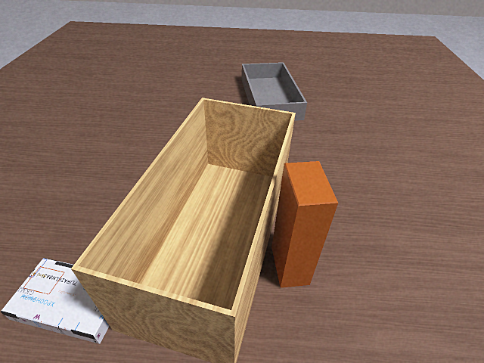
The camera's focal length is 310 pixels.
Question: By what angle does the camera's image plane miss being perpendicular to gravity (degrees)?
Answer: 46 deg

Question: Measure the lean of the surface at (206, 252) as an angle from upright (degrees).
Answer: 90 deg

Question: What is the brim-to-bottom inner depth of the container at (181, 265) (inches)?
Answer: 3.5 inches

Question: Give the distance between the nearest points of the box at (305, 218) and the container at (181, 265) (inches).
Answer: 0.2 inches

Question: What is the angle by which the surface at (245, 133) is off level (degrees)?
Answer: 90 deg

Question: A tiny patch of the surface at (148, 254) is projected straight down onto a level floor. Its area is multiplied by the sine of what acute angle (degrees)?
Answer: 0 deg

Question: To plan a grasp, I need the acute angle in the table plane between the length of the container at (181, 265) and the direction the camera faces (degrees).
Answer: 15 deg

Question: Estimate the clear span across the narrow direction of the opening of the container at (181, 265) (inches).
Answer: 3.7 inches

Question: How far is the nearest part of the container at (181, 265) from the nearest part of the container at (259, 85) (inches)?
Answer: 4.3 inches

